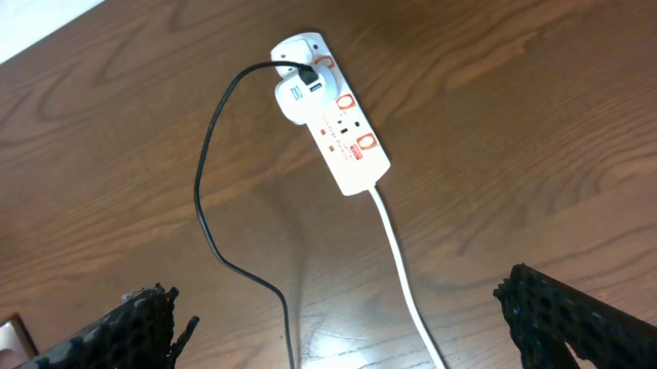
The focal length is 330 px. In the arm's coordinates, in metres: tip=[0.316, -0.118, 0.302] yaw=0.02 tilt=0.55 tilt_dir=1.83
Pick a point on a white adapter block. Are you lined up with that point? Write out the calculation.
White adapter block: pixel (336, 122)
Where the gripper would land: (364, 239)
Error right in the picture ~ -0.030 m
Error up in the picture ~ 0.137 m
Picture right, in the arm's axes = (cos(yaw), sin(yaw)) = (cos(0.02), sin(0.02)) = (1.000, 0.020)
Picture up, in the arm's axes = (-sin(yaw), cos(yaw)) = (-0.020, 1.000)
Move = error right * picture right + error up * picture up = -0.030 * (1.000, 0.020) + 0.137 * (-0.020, 1.000) = (-0.033, 0.136) m
Target = tip + move = (0.316, -0.118) + (-0.033, 0.136) = (0.283, 0.018) m
Distance to move = sqrt((-0.033)**2 + 0.136**2) = 0.140 m
Lined up (within 0.02 m)? 0.140 >= 0.02, so no
